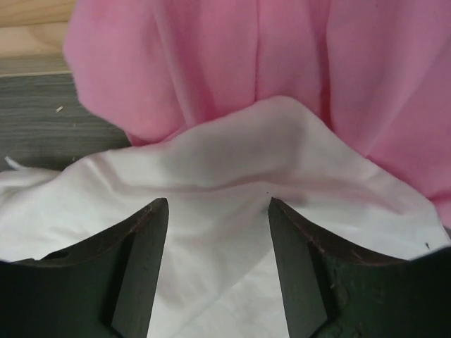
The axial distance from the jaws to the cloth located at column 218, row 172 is 2.3 cm.
